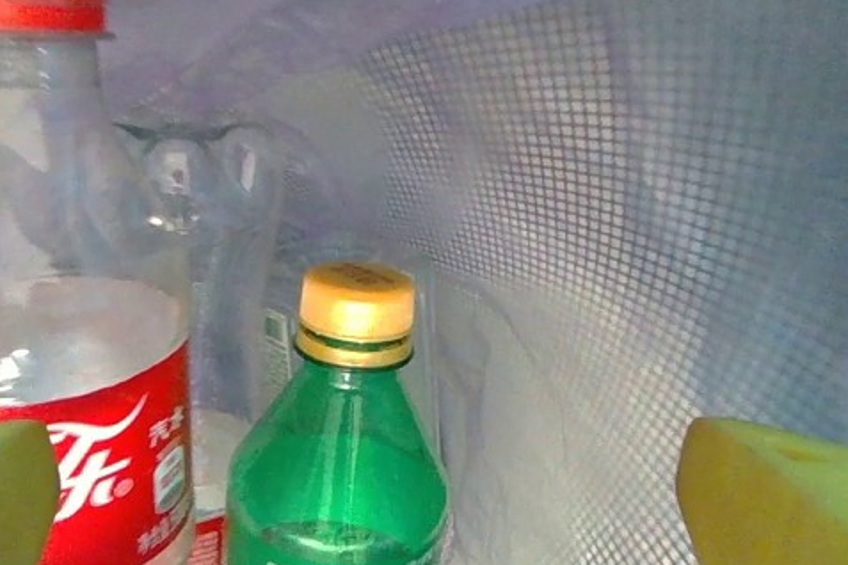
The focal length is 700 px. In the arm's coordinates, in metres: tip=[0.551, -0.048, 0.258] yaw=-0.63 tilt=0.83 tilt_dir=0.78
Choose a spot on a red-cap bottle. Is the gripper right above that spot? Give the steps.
Red-cap bottle: pixel (34, 350)
Spot straight below the gripper: (307, 457)
Gap right in the picture ≈ -0.055 m
Gap up in the picture ≈ 0.019 m
Picture right, in the arm's axes = (cos(yaw), sin(yaw)) = (cos(-0.63), sin(-0.63)) = (0.808, -0.589)
Picture up, in the arm's axes = (-sin(yaw), cos(yaw)) = (0.589, 0.808)
Move = gap right × picture right + gap up × picture up = -0.055 × (0.808, -0.589) + 0.019 × (0.589, 0.808) = (-0.033, 0.048) m
Target = tip + move = (0.551, -0.048) + (-0.033, 0.048) = (0.518, 0.000) m
Length of the move = √((-0.033)² + 0.048²) = 0.058 m
Lined up (within 0.02 m)? 0.058 ≥ 0.02, so no
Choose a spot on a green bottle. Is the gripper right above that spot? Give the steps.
Green bottle: pixel (335, 501)
Spot straight below the gripper: (307, 457)
Gap right in the picture ≈ 0.007 m
Gap up in the picture ≈ -0.010 m
Picture right, in the arm's axes = (cos(yaw), sin(yaw)) = (cos(-0.63), sin(-0.63)) = (0.808, -0.589)
Picture up, in the arm's axes = (-sin(yaw), cos(yaw)) = (0.589, 0.808)
Move = gap right × picture right + gap up × picture up = 0.007 × (0.808, -0.589) + (-0.010) × (0.589, 0.808) = (0.000, -0.012) m
Target = tip + move = (0.551, -0.048) + (0.000, -0.012) = (0.551, -0.060) m
Length of the move = √(0.000² + (-0.012)²) = 0.012 m
Lined up (within 0.02 m)? 0.012 < 0.02, so yes
